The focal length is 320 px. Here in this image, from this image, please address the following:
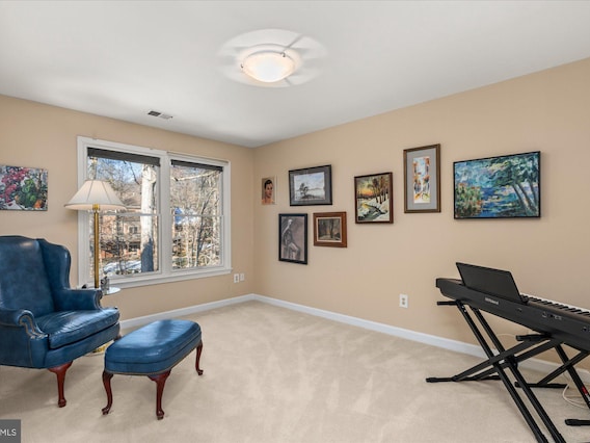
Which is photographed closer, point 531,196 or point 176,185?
point 531,196

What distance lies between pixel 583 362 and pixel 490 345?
1.99 ft

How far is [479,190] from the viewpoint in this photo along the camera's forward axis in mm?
2918

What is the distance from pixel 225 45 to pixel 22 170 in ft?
7.82

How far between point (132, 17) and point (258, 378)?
263 centimetres

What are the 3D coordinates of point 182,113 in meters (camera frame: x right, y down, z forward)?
(-1.26, -1.20, 3.48)

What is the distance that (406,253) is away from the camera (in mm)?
3421

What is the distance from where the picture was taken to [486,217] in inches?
114

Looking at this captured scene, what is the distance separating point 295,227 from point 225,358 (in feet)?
6.94

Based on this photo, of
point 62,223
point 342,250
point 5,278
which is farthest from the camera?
point 342,250

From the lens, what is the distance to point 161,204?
13.2 ft

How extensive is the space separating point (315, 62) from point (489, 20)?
1135mm

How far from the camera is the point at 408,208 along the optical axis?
3394 millimetres

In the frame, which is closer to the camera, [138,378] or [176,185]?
[138,378]

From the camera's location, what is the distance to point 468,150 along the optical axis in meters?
3.01

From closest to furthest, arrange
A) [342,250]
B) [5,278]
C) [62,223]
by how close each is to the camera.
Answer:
1. [5,278]
2. [62,223]
3. [342,250]

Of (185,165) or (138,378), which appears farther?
(185,165)

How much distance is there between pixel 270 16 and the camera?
6.22 feet

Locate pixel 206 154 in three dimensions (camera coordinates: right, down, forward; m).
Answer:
(-1.29, -0.96, 4.50)

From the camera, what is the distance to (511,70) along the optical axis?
265 cm

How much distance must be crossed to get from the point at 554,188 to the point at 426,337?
5.69 feet

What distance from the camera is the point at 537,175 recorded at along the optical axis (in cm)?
264

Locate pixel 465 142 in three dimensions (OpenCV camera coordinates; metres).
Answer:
(1.59, -0.73, 3.03)
